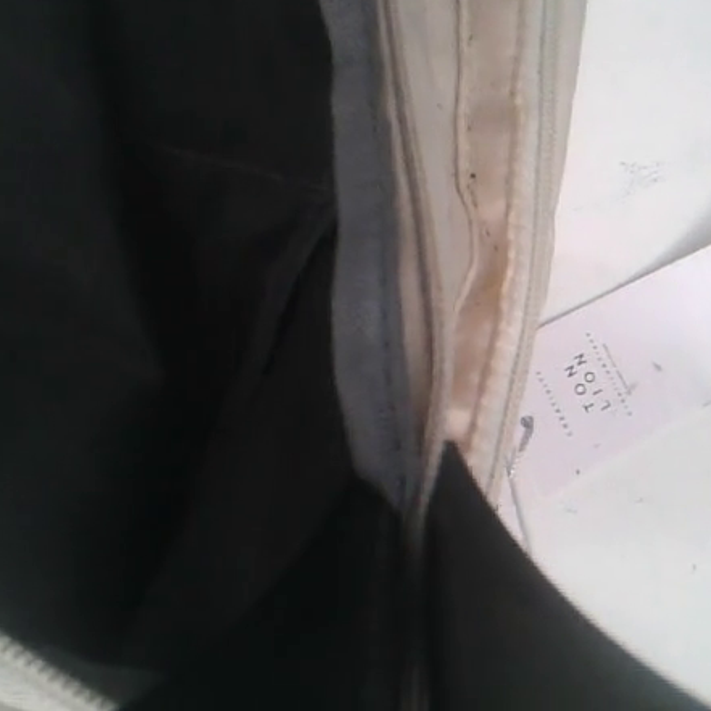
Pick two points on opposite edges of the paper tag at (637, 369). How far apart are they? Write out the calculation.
Real size ≈ 4.7 cm
Edges: (597, 296), (666, 422)
Apparent size = √((666 - 597)² + (422 - 296)²) = 144 px
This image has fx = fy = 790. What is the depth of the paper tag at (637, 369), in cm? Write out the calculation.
Depth = focal length × real size / apparent size = 790 × 4.7 / 144 = 25.8 cm
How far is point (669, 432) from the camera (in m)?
0.261
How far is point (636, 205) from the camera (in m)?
0.277
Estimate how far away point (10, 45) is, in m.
0.235
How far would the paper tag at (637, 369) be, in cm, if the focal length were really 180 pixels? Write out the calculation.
Depth = focal length × real size / apparent size = 180 × 4.7 / 144 = 5.9 cm
